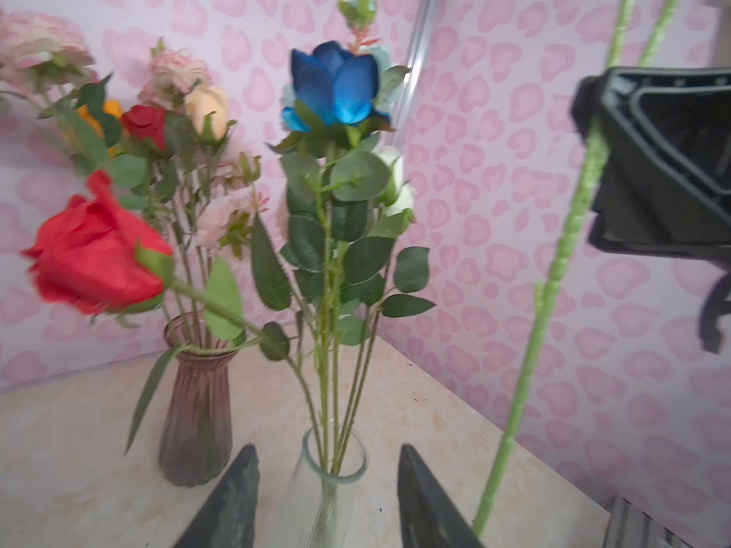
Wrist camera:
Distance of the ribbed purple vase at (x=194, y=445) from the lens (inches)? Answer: About 16.7 in from the camera.
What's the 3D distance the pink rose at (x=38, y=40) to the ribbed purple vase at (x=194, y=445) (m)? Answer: My estimate is 0.436 m.
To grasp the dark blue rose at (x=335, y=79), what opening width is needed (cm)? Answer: 5.5 cm
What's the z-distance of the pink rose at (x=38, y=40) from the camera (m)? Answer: About 0.275 m from the camera.
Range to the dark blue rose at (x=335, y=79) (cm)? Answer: The camera is 18.2 cm from the dark blue rose at (x=335, y=79).
